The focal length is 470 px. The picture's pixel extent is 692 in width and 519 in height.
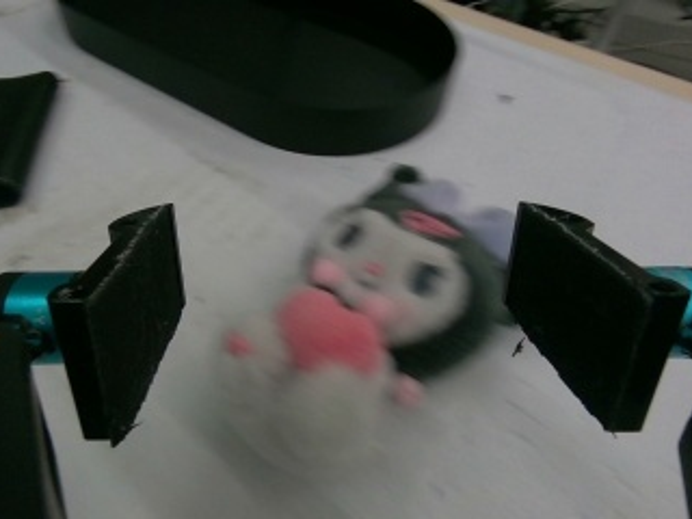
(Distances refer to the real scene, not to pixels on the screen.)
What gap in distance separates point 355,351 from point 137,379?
0.199ft

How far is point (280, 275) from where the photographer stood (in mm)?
200

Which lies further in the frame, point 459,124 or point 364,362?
point 459,124

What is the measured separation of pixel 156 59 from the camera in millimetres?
260

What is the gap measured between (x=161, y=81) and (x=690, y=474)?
289 millimetres

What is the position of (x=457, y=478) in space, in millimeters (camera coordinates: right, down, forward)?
(36, 72, 156)

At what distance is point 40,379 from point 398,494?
13.1 centimetres

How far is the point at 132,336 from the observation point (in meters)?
0.08

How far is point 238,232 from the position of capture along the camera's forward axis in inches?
8.40

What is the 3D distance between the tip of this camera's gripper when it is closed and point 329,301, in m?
0.02

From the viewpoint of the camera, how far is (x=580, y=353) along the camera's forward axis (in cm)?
9.0

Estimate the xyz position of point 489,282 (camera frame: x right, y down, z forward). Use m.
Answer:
(0.045, 0.007, 0.151)

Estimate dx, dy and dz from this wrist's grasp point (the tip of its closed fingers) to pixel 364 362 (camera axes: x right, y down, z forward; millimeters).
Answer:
(6, 21, 16)

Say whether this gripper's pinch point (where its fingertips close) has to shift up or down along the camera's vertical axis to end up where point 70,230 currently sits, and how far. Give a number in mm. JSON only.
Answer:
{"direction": "up", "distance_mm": 20}

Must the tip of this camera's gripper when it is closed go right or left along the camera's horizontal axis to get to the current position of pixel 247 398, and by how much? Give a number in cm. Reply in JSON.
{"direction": "left", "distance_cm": 2.6}

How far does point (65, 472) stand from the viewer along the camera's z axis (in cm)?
14.3

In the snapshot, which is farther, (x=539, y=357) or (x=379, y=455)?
(x=539, y=357)

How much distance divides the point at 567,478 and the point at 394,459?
57 mm

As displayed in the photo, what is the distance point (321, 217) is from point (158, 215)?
132 millimetres

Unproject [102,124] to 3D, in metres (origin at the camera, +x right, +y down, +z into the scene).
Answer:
(-0.138, -0.077, 0.254)

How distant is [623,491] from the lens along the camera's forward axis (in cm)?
16.0

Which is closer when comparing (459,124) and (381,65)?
(459,124)

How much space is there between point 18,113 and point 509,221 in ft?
0.81

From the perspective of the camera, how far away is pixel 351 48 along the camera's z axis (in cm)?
32.7

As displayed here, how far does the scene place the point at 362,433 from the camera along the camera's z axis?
0.380 ft

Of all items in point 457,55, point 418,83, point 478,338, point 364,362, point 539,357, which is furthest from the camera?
point 418,83

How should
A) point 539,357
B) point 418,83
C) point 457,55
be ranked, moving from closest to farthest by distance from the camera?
point 539,357, point 457,55, point 418,83
